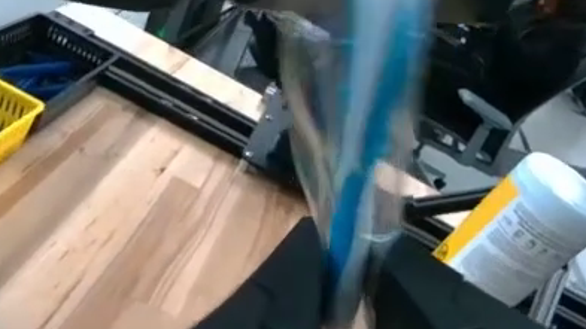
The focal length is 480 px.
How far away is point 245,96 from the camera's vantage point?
76.5 centimetres

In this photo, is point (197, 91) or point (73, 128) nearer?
point (73, 128)

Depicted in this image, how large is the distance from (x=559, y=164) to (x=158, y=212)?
44.9 centimetres

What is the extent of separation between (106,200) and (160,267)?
3.69 inches

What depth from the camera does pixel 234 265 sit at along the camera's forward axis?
0.507 metres

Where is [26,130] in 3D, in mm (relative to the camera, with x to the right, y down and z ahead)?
(-260, -33, 469)

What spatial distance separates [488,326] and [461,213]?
0.724 metres

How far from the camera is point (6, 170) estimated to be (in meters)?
0.464

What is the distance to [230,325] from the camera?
0.062m

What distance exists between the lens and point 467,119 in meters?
2.147

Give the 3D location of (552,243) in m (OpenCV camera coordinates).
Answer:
(0.270, 0.082, 0.499)

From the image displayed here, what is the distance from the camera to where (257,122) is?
0.698 meters

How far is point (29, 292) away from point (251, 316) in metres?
0.394

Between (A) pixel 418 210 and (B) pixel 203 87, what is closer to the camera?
(A) pixel 418 210

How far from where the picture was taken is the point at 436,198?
2.119ft

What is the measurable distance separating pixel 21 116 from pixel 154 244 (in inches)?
7.13

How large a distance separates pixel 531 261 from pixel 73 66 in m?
0.584

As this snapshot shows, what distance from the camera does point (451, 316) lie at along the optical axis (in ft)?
0.209

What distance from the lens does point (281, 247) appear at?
0.290 ft

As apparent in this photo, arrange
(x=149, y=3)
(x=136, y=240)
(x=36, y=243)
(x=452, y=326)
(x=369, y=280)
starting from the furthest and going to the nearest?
(x=136, y=240), (x=36, y=243), (x=149, y=3), (x=369, y=280), (x=452, y=326)

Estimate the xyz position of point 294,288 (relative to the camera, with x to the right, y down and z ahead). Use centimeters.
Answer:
(0.0, 1.8, 7.2)

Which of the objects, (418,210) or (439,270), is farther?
(418,210)

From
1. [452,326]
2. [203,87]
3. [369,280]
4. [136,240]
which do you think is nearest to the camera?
[452,326]
